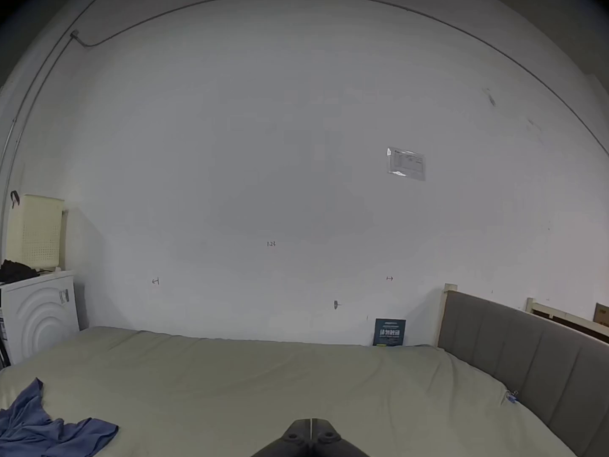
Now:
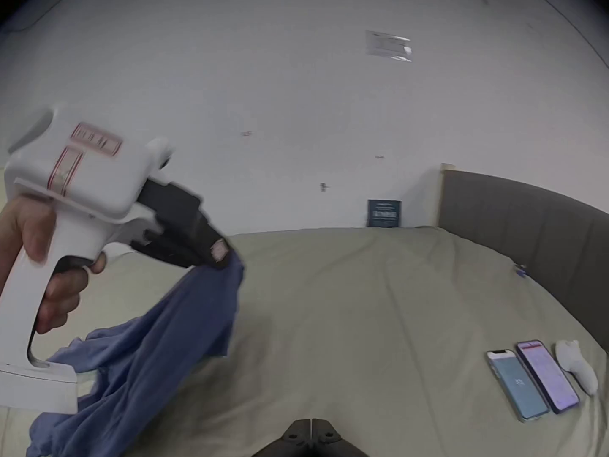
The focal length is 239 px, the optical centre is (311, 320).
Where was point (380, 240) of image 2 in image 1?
[385, 366]
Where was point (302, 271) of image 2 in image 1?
[316, 403]
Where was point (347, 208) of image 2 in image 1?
[356, 324]
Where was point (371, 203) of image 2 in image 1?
[378, 322]
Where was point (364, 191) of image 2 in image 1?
[372, 310]
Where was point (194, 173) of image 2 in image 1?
[218, 272]
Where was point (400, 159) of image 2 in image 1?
[408, 280]
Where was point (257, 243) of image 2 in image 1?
[272, 359]
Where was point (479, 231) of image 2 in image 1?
[476, 354]
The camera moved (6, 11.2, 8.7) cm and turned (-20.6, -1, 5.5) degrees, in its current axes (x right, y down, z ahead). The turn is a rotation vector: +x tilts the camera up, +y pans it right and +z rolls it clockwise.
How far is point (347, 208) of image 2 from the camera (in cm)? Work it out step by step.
Same point in image 1: (356, 324)
Lens distortion: too large to triangulate
Depth by eye ≈ 107.4 cm
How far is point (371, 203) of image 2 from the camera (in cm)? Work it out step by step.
Same point in image 1: (378, 322)
Lens distortion: too large to triangulate
Depth by eye ≈ 106.2 cm
